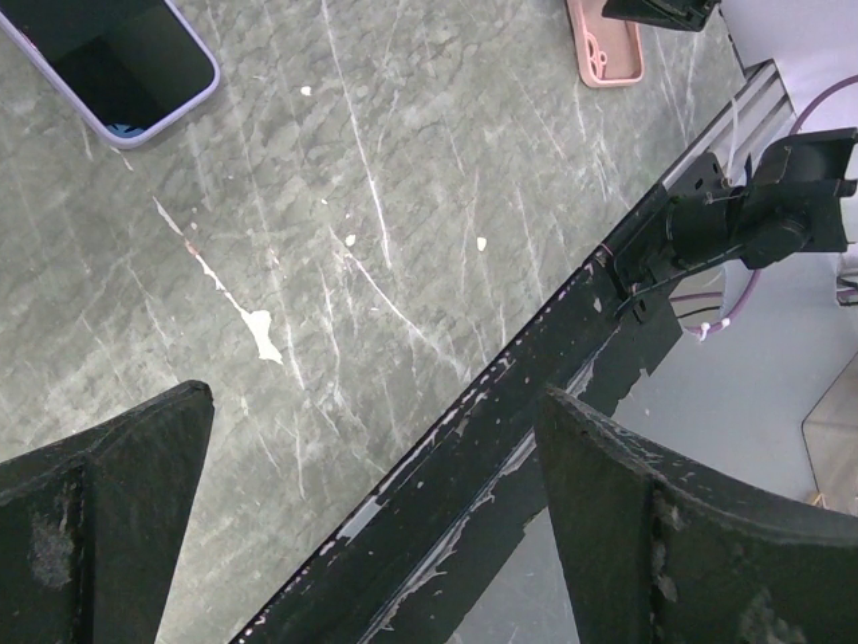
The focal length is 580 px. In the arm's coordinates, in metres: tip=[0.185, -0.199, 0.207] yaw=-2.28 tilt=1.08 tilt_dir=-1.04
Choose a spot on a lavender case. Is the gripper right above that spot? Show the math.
Lavender case: pixel (117, 141)
Going straight down, the gripper lands at: (197, 385)
Error right in the picture ≈ -0.049 m
Error up in the picture ≈ 0.121 m
Picture right, in the arm's axes = (cos(yaw), sin(yaw)) = (cos(-2.28), sin(-2.28)) = (-0.651, -0.759)
Picture up, in the arm's axes = (-sin(yaw), cos(yaw)) = (0.759, -0.651)
Move = error right * picture right + error up * picture up = -0.049 * (-0.651, -0.759) + 0.121 * (0.759, -0.651) = (0.124, -0.042) m
Goal = tip + move = (0.185, -0.199) + (0.124, -0.042) = (0.309, -0.241) m
Length of the move = sqrt(0.124^2 + (-0.042)^2) = 0.131 m
Lined up (within 0.02 m)? 0.131 >= 0.02, so no
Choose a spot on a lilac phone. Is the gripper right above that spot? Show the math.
Lilac phone: pixel (117, 50)
Going straight down, the gripper lands at: (197, 385)
Error right in the picture ≈ -0.052 m
Error up in the picture ≈ 0.168 m
Picture right, in the arm's axes = (cos(yaw), sin(yaw)) = (cos(-2.28), sin(-2.28)) = (-0.651, -0.759)
Picture up, in the arm's axes = (-sin(yaw), cos(yaw)) = (0.759, -0.651)
Move = error right * picture right + error up * picture up = -0.052 * (-0.651, -0.759) + 0.168 * (0.759, -0.651) = (0.161, -0.070) m
Goal = tip + move = (0.185, -0.199) + (0.161, -0.070) = (0.346, -0.269) m
Length of the move = sqrt(0.161^2 + (-0.070)^2) = 0.176 m
Lined up (within 0.02 m)? 0.176 >= 0.02, so no
